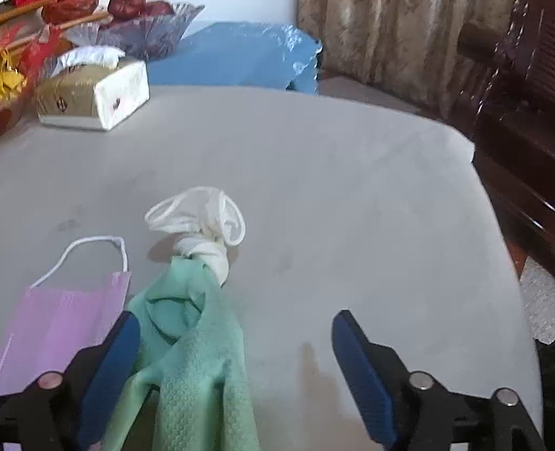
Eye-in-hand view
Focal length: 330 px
What is the direct line distance between the surface at (187,356) and the surface at (38,344)? Reply in plain English.
=> The surface at (187,356) and the surface at (38,344) are 9.2 cm apart.
Taking depth into account, what's the distance between the surface at (396,320) and the surface at (3,364)? Reply in plain English.
=> Between the surface at (396,320) and the surface at (3,364), the distance is 21.3 cm.
Which is the more distant of the surface at (38,344) and the surface at (222,440)? Reply in plain English.
=> Of the surface at (38,344) and the surface at (222,440), the more distant from the viewpoint is the surface at (38,344).
From this vantage point, how far off is the surface at (396,320)? Reply in plain English.
=> The distance between the lens and the surface at (396,320) is 15.9 cm.
Find the real distance, not the image one, between the surface at (43,290) and the surface at (222,440). Reply in plain English.
=> Between the surface at (43,290) and the surface at (222,440), the distance is 13.8 cm.
I'd like the distance from the camera to the surface at (43,290). Reply in plain English.
=> The camera sees the surface at (43,290) at a depth of 15.3 cm.
Estimate the camera's range to the surface at (3,364). Reply in plain English.
=> From where the picture was taken, the surface at (3,364) is about 11.5 cm away.
Quick one: depth of the surface at (187,356)? Reply in plain English.
=> The scene depth at the surface at (187,356) is 11.3 cm.
